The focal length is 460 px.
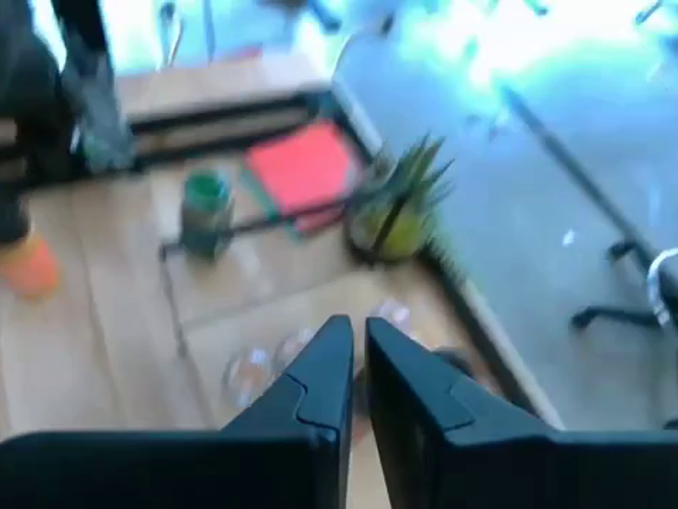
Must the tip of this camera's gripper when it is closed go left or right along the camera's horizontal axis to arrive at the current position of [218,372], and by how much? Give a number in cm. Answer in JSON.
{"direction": "left", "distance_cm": 11.3}

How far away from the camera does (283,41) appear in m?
2.047

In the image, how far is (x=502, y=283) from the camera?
5.185ft

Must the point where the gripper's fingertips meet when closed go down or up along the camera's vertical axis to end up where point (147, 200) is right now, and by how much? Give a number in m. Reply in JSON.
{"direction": "up", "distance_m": 0.084}

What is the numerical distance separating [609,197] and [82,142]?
2.011 m

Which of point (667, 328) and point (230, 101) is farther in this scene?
point (667, 328)

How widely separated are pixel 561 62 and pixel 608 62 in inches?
11.90

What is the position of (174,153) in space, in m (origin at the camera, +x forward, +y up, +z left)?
(0.566, 0.127, 0.208)

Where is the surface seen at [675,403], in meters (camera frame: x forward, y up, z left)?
(1.468, -0.466, -1.049)

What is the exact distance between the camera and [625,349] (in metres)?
1.539

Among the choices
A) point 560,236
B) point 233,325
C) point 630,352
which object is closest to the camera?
point 233,325

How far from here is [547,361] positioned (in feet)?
4.766

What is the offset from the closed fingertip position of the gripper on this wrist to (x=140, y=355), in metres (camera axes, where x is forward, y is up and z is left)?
(0.329, -0.080, 0.200)

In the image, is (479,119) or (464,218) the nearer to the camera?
(464,218)

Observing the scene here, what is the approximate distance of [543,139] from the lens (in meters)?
2.060

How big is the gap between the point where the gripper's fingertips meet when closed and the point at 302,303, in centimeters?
35.0

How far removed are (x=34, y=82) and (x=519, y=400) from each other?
0.568 metres

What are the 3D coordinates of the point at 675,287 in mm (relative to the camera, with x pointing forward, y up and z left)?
(1537, -109, -1096)

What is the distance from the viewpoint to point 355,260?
0.538m

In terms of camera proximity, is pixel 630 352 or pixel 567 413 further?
pixel 630 352

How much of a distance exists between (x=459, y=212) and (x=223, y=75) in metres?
1.223

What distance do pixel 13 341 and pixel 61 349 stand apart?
4.5 centimetres

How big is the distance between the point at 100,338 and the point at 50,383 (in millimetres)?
58

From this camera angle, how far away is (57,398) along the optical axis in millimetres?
402

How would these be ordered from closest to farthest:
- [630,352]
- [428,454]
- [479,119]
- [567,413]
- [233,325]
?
[428,454]
[233,325]
[567,413]
[630,352]
[479,119]

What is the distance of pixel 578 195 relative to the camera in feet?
6.258

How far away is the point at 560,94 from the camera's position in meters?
2.291
